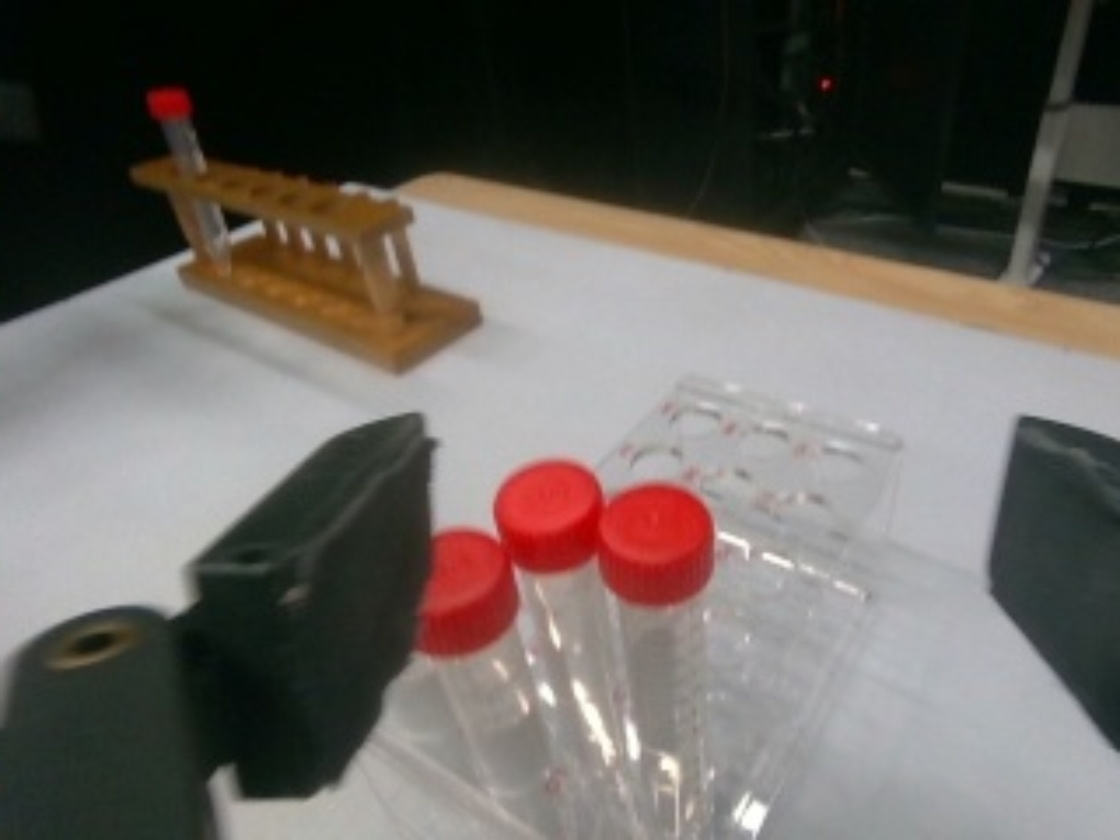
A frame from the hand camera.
### Determine the physical width of the red cap seen at 656,523. (in m)
The width of the red cap seen at 656,523 is 0.019 meters.

### distance camera the red cap seen at 656,523
(in m)
The red cap seen at 656,523 lies at roughly 0.133 meters from the camera.

### I want to know how far the wooden tube rack seen at 323,274 is from the camera. (in m)
The wooden tube rack seen at 323,274 sits 0.502 meters from the camera.

